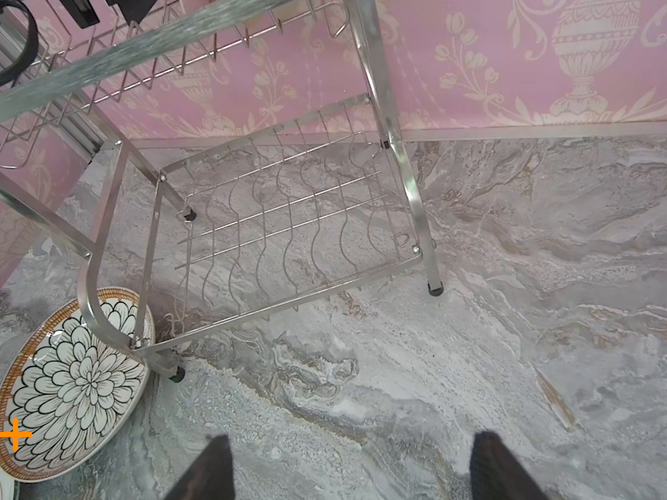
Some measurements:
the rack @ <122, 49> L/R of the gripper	Left.
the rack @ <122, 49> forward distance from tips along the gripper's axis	144 millimeters.
